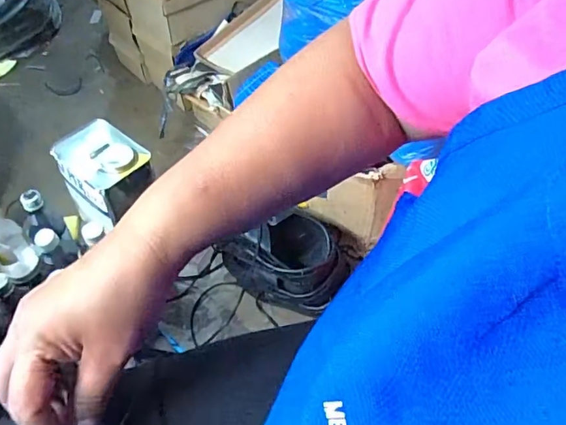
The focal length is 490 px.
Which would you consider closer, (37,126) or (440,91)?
(440,91)

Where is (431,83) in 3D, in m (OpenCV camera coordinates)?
(0.080, -0.071, 0.267)

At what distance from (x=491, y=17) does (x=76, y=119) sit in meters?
1.115

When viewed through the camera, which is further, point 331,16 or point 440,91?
point 331,16

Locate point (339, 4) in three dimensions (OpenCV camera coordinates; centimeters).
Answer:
(8.7, -32.3, 73.5)

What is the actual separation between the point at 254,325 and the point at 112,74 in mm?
809

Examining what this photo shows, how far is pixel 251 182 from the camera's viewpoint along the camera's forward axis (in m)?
0.295

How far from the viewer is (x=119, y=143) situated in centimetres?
79.1

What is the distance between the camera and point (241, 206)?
296 millimetres

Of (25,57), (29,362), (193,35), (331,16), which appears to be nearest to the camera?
(29,362)

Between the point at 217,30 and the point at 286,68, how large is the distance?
0.819m

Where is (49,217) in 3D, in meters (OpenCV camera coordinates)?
(-0.401, 0.007, 0.811)

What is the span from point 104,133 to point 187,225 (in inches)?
23.15

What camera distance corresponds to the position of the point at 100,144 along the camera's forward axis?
0.789 metres

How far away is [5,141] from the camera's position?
1.099 m

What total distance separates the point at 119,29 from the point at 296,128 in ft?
3.404

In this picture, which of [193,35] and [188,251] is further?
[193,35]

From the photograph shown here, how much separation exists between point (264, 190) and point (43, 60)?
4.241ft

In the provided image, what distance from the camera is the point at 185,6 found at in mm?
991

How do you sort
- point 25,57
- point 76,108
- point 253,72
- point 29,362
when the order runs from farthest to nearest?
point 25,57 → point 76,108 → point 253,72 → point 29,362

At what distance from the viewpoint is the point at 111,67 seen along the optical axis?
1264 mm

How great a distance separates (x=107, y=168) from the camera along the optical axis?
75.5cm

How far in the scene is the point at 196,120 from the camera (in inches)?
45.47
